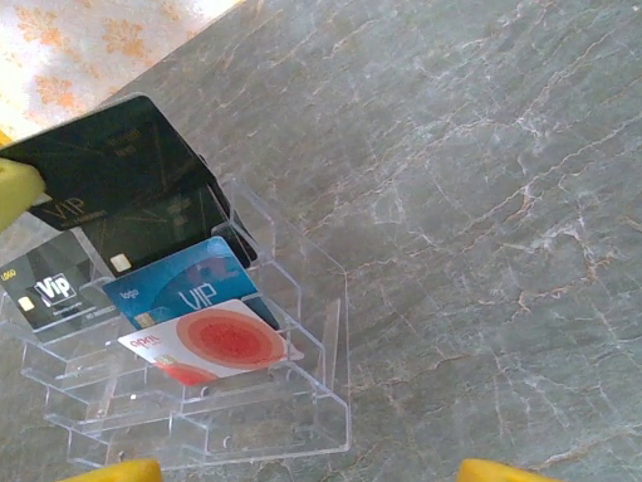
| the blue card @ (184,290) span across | 31 millimeters |
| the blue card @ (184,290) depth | 239 millimeters |
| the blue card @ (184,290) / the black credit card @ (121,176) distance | 62 millimeters |
